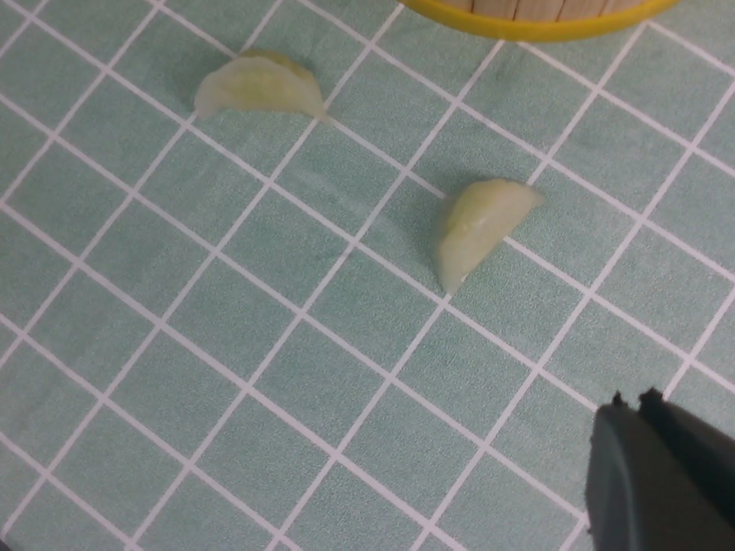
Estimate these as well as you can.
The spot at pixel (530,443) appears at a camera distance of 29.0 cm.
The spot at pixel (53,130) appears at a camera distance of 33.2 cm.
The distance from the camera to the spot at pixel (514,317) comes out to 30.1 cm.
The camera is separated from the spot at pixel (109,82) by 33.5 cm.
The estimated depth of the spot at pixel (255,322) from the camera is 30.7 cm.
The camera depth at the spot at pixel (202,229) is 31.7 cm.
